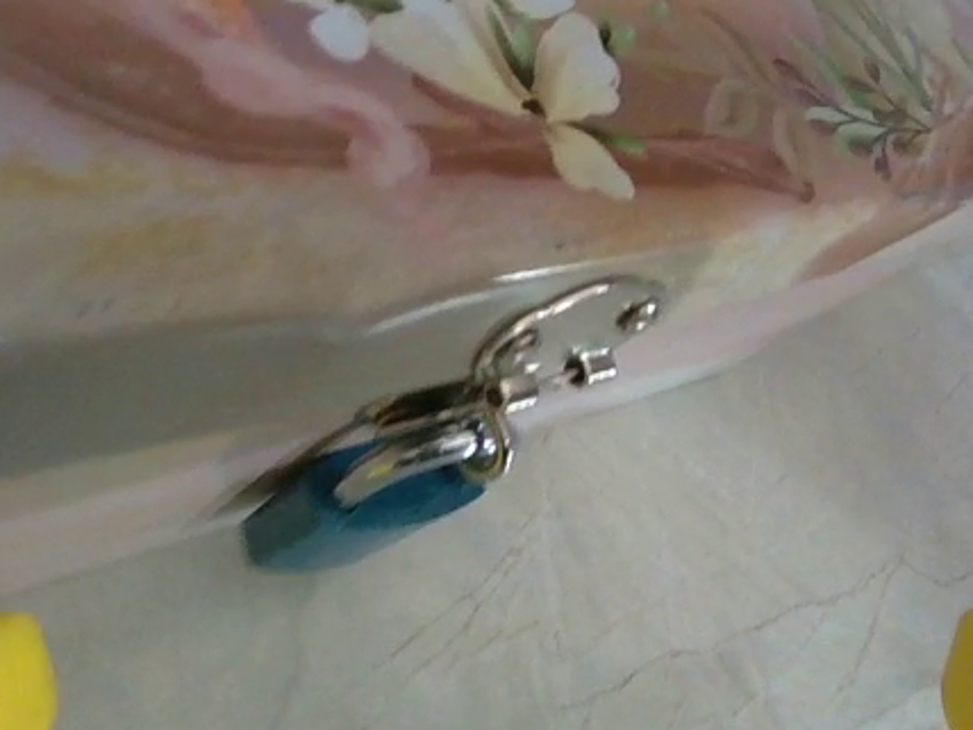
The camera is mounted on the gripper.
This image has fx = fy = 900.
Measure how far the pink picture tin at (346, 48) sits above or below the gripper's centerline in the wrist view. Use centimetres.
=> 6.1 cm up.
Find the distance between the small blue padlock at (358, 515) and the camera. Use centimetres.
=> 10.8 cm.
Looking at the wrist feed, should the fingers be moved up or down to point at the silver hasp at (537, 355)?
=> Up.
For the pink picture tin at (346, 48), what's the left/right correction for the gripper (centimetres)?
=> 1.2 cm to the left.
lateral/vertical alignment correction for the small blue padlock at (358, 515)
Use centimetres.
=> 1.7 cm to the left, then 0.4 cm up.
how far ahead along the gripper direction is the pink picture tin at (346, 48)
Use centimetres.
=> 0.6 cm.
